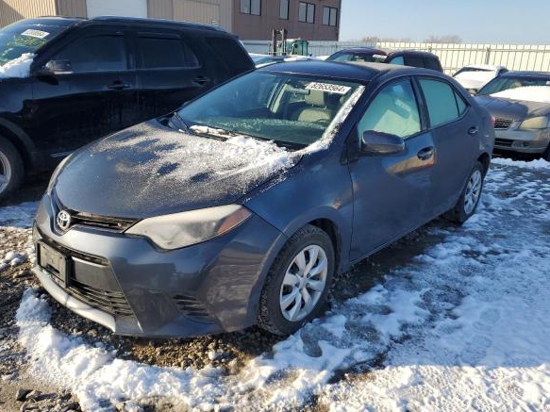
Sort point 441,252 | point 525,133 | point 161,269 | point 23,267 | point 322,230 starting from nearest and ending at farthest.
point 161,269 → point 322,230 → point 23,267 → point 441,252 → point 525,133

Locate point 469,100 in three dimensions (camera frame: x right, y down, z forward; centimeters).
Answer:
(196, -106, 486)

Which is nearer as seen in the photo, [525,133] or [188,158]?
[188,158]

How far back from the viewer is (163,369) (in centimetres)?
257

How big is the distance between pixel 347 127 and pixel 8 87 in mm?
3289

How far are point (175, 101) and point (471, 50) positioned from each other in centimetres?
2088

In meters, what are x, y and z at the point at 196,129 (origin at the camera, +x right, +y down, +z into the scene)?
(-0.57, -0.56, 3.53)

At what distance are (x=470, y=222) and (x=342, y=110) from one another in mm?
2549

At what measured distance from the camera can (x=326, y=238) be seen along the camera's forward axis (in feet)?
9.62

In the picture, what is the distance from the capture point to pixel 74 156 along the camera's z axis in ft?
11.0

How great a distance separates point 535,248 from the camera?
444 cm

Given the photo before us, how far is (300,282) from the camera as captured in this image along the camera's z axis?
286cm

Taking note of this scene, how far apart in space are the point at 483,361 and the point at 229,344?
57.5 inches

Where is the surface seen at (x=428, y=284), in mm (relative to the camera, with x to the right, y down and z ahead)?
(1173, 597, 3687)

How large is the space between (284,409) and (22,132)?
12.2 ft

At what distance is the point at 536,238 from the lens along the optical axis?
184 inches

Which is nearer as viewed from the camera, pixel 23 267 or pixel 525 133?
pixel 23 267

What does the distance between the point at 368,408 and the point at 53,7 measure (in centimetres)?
2431

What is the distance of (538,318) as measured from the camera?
3250mm

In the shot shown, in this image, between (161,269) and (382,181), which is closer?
(161,269)

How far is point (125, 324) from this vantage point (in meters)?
2.49

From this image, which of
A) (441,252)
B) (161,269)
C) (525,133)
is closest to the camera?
(161,269)

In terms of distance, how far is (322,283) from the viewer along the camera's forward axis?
3.02 m
